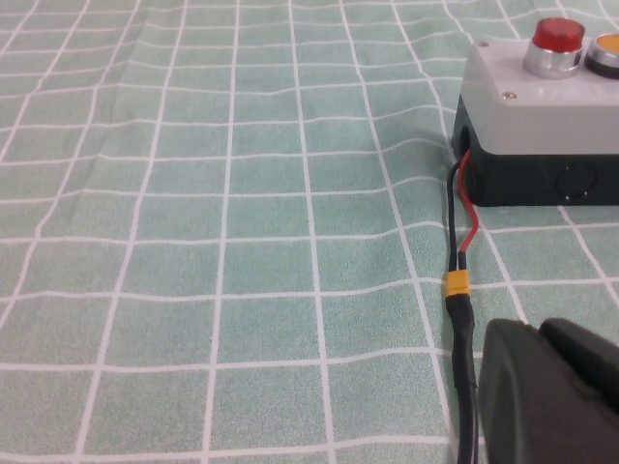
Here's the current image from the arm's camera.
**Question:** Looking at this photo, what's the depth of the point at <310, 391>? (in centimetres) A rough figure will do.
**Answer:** approx. 25 cm

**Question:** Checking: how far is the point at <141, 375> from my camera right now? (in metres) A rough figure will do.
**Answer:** approx. 0.26 m

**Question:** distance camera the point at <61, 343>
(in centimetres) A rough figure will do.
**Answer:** approx. 28 cm

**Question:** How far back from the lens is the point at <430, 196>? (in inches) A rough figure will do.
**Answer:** approx. 13 in

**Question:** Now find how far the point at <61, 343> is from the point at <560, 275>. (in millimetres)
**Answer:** approx. 240 mm

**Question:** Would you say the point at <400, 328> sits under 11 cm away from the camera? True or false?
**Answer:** false

